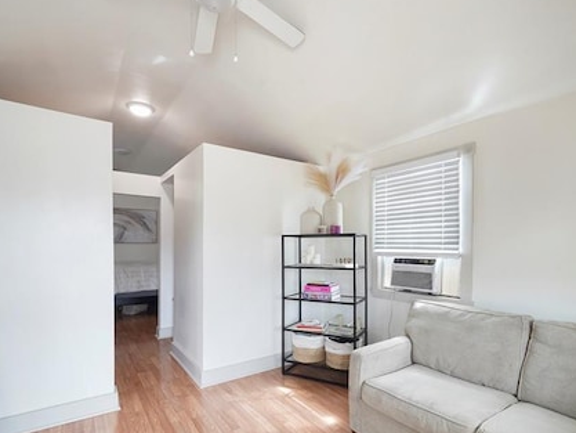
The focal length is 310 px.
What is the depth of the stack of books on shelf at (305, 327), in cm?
309.6
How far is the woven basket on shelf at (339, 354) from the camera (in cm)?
293.4
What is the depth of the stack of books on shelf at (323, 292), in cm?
306.1
